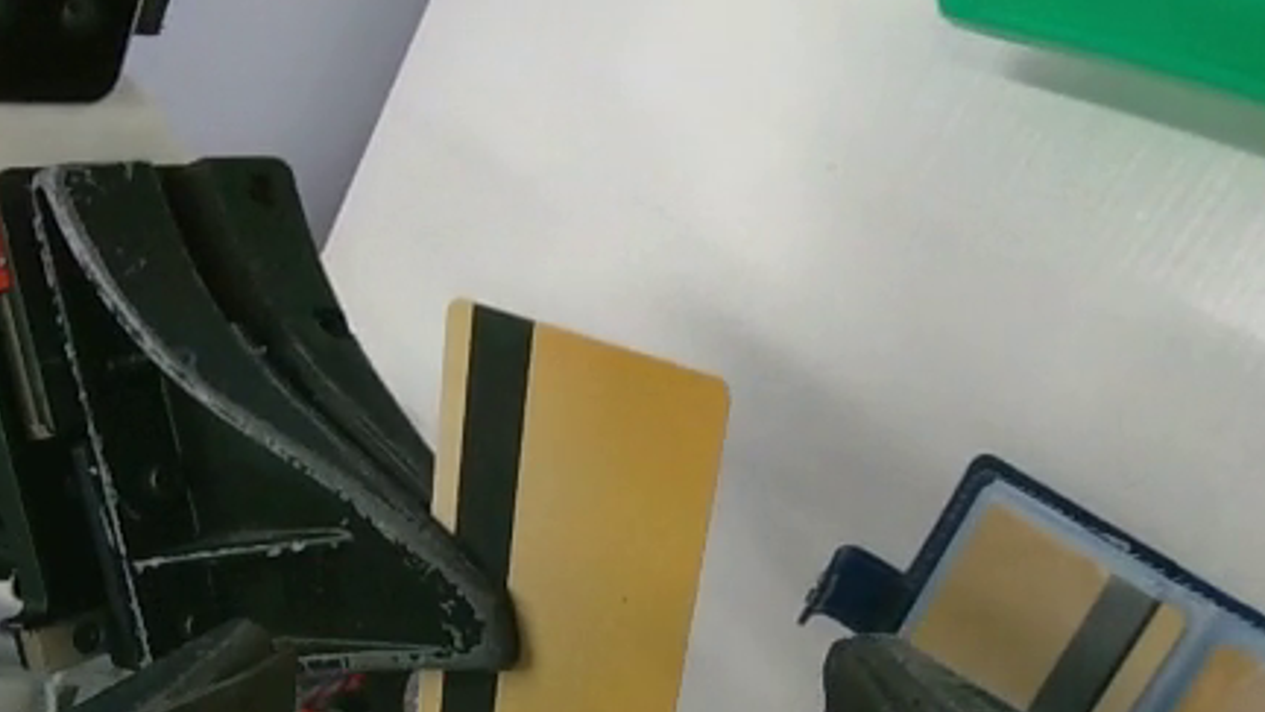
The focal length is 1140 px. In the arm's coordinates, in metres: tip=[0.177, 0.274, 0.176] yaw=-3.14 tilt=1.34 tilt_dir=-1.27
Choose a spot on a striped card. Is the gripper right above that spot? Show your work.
Striped card: pixel (578, 575)
Spot straight below the gripper: (695, 675)
Gap right in the picture ≈ -0.016 m
Gap up in the picture ≈ 0.017 m
Picture right, in the arm's axes = (cos(yaw), sin(yaw)) = (cos(-3.14), sin(-3.14)) = (-1.000, -0.002)
Picture up, in the arm's axes = (-sin(yaw), cos(yaw)) = (0.002, -1.000)
Move = gap right * picture right + gap up * picture up = -0.016 * (-1.000, -0.002) + 0.017 * (0.002, -1.000) = (0.016, -0.017) m
Goal = tip + move = (0.177, 0.274) + (0.016, -0.017) = (0.193, 0.257) m
Length of the move = sqrt(0.016^2 + (-0.017)^2) = 0.023 m
Lined up (within 0.02 m)? 0.023 >= 0.02, so no
